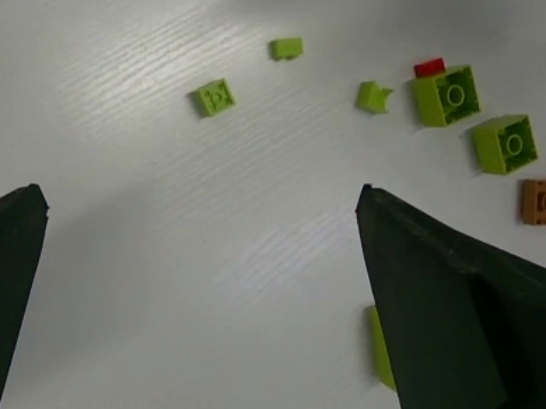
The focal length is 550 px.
Query: Suppose someone pokes the tiny red plastic lego brick at column 431, row 67 so it slides left in the picture; does it go away from the centre or toward the centre of the frame?
Result: toward the centre
Query: To avoid crossing, the arm entering from the image's left edge should take which object, the small square yellow-green lego brick at column 213, row 97 or the green brick at column 503, row 139?
Result: the small square yellow-green lego brick
Query: Pulling a blind down over this picture from the top, which disappears first: the green brick at column 503, row 139 or the tiny red plastic lego brick at column 431, row 67?
Result: the tiny red plastic lego brick
Query: Would the left-right distance between the tiny red plastic lego brick at column 431, row 67 and the small square yellow-green lego brick at column 213, row 97 start shrinking if the tiny red plastic lego brick at column 431, row 67 rolled toward the left of the picture?
Result: yes
Query: Rejecting the object shown higher in the frame, which of the tiny red plastic lego brick at column 431, row 67 or the green brick at column 503, row 139 would be chosen?
Result: the green brick
Query: If arms enter from the left and right edges of the photo and the nearer arm always does the grasp, should the right arm take the green brick at column 503, row 139?
Result: yes
